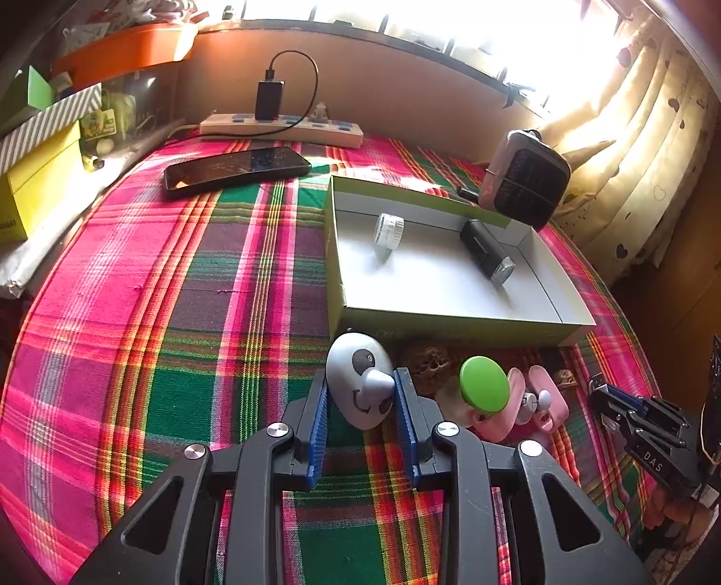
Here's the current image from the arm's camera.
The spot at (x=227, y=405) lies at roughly 0.119m from the camera.
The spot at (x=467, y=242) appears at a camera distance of 0.252m.
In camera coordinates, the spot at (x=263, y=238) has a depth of 0.200m.
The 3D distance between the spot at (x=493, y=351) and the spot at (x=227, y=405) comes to 0.174m.
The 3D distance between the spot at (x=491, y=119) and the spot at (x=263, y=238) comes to 0.574m.
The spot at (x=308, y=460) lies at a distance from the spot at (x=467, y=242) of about 0.243m.
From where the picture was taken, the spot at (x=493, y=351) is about 0.183m away.
